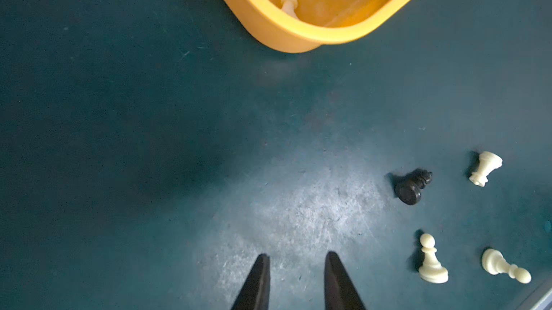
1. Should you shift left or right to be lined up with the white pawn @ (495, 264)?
Right
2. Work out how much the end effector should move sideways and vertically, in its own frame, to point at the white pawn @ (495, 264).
Right by 18.2 centimetres, then down by 11.1 centimetres
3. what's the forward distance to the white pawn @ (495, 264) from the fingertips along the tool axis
8.5 centimetres
